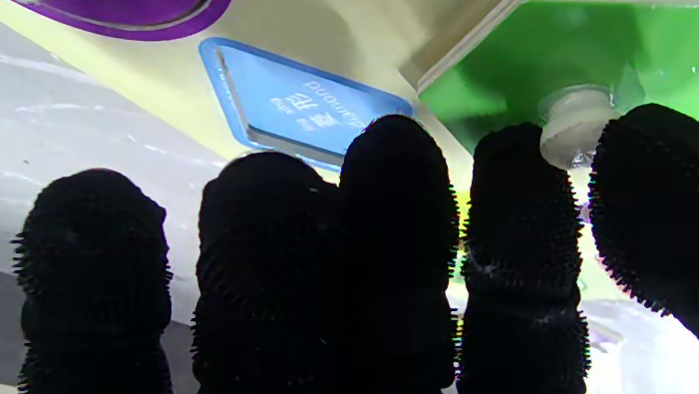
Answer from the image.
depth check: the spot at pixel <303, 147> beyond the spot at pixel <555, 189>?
yes

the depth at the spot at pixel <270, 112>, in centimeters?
Roughly 12 centimeters.

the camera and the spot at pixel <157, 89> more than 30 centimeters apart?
no

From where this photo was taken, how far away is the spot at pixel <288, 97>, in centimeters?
Estimated at 11 centimeters.

